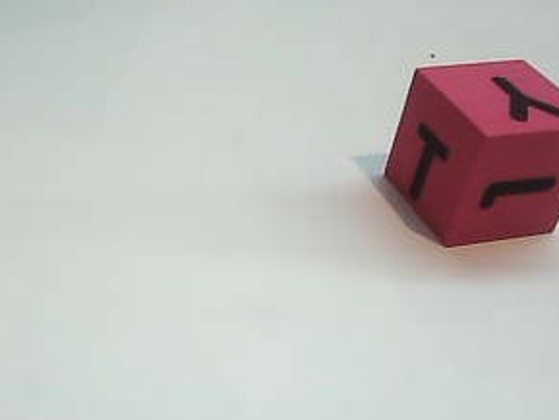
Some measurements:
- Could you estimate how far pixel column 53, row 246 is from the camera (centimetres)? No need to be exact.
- 31 cm
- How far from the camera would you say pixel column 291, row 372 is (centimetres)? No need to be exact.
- 28 cm
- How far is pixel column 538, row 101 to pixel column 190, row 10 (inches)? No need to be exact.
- 8 in
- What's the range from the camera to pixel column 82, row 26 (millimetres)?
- 448 mm
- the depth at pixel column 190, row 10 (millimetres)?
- 483 mm
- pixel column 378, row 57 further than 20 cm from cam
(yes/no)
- Yes
